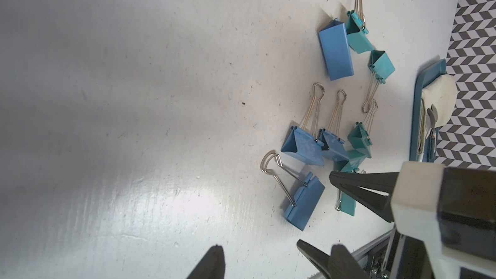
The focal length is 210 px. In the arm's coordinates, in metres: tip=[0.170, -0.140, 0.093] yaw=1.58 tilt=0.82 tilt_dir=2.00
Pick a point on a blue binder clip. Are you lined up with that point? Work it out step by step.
Blue binder clip: at (298, 213)
Spot straight below the gripper: (191, 193)
Error right in the picture ~ 0.109 m
Error up in the picture ~ -0.053 m
Picture right, in the arm's axes = (cos(yaw), sin(yaw)) = (cos(1.58), sin(1.58)) = (-0.009, 1.000)
Picture up, in the arm's axes = (-sin(yaw), cos(yaw)) = (-1.000, -0.009)
Move = error right * picture right + error up * picture up = 0.109 * (-0.009, 1.000) + (-0.053) * (-1.000, -0.009) = (0.052, 0.109) m
Goal = tip + move = (0.170, -0.140) + (0.052, 0.109) = (0.222, -0.031) m
Distance to move = sqrt(0.052**2 + 0.109**2) = 0.121 m
Lined up (within 0.02 m)? 0.121 >= 0.02, so no
